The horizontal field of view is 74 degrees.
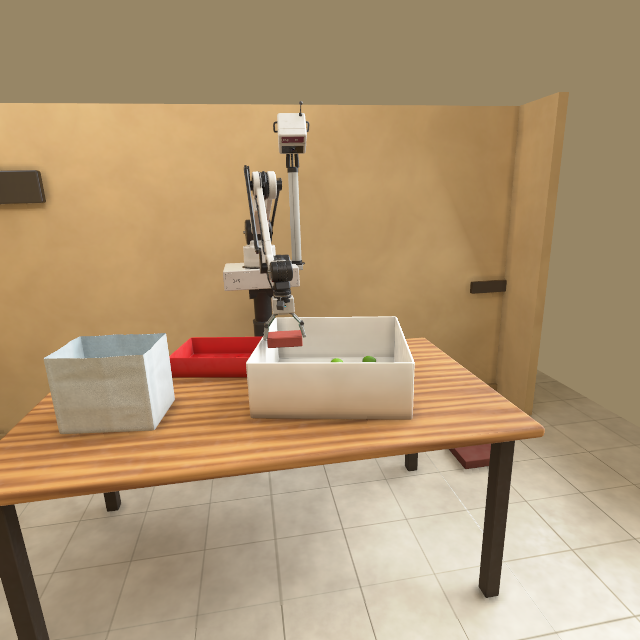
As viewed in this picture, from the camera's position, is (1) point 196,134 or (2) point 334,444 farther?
(1) point 196,134

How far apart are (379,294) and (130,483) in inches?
78.60

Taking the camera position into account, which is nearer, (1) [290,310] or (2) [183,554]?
(1) [290,310]

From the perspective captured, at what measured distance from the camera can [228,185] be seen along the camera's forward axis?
8.152 feet

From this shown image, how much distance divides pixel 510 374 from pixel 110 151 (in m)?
2.85

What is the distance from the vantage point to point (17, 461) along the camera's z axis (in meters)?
1.23

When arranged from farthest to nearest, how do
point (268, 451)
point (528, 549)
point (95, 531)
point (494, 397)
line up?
point (95, 531) → point (528, 549) → point (494, 397) → point (268, 451)

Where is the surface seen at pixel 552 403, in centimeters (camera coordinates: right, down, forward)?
(163.4, 58.7, 300.1)

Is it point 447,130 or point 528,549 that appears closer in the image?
point 528,549

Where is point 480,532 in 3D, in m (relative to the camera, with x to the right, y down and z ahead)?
(0.702, 0.930, 1.869)

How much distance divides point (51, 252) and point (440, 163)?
236.0 centimetres

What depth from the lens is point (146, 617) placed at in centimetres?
152.8

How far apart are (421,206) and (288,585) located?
2182 millimetres

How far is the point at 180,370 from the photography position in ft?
5.83

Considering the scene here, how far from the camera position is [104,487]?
1.13m

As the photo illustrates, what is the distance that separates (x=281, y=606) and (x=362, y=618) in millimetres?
294

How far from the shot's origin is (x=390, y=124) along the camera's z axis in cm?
254.9

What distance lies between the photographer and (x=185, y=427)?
1.39 metres

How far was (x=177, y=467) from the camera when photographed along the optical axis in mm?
1179

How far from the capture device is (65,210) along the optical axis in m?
2.38

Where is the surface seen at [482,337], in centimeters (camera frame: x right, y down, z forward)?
(115.4, 12.4, 303.2)

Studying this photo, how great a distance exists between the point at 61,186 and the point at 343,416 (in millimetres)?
2053

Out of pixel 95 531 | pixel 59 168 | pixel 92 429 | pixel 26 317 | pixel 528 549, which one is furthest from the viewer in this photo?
pixel 26 317
